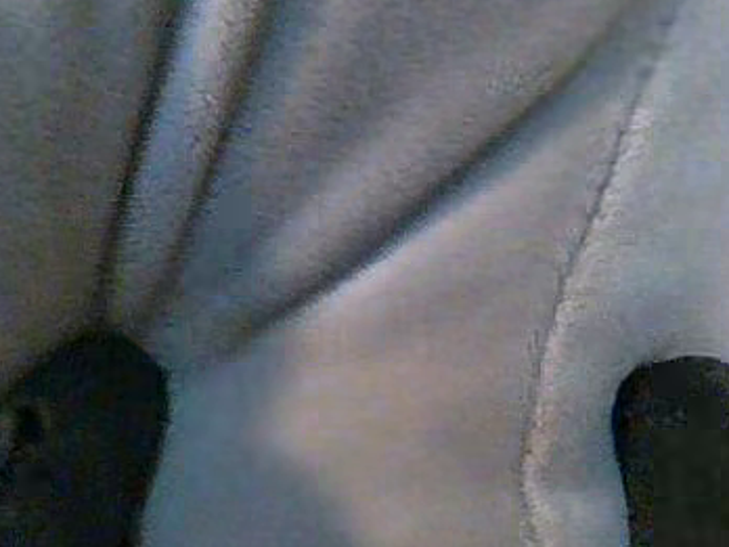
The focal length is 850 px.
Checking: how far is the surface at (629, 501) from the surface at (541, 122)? 4.3cm.
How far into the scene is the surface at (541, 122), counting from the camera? 8.8cm.
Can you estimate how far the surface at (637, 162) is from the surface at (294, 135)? 3.6cm.
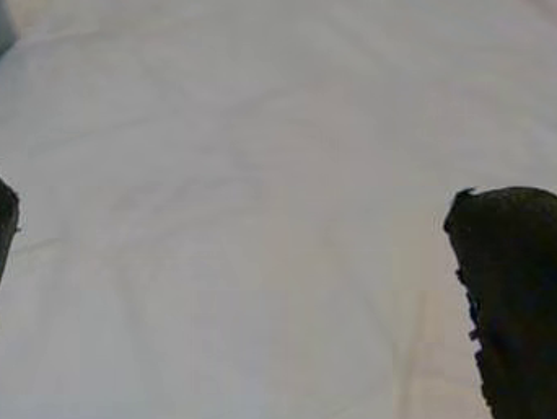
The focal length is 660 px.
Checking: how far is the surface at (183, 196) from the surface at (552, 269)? 30.2cm.
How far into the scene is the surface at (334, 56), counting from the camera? 47.7cm.
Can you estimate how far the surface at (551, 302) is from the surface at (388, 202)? 29.0cm.
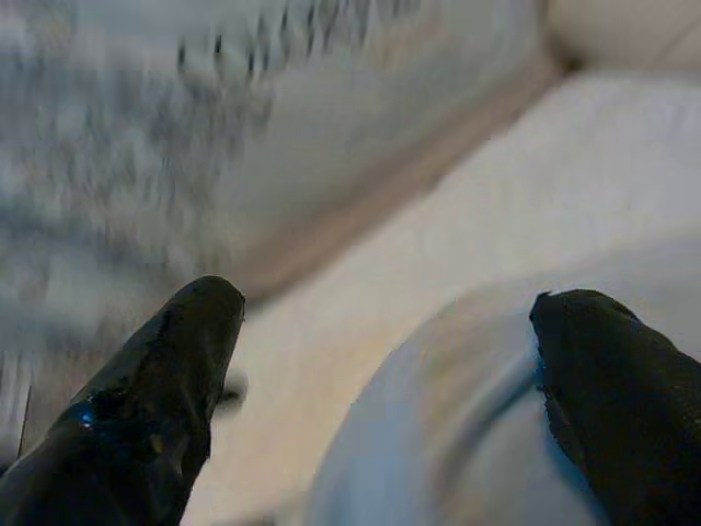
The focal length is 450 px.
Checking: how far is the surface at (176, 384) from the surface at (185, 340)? 0.9cm.
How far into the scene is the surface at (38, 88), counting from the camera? 39.3cm.
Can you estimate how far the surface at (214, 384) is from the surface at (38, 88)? 43.8cm.
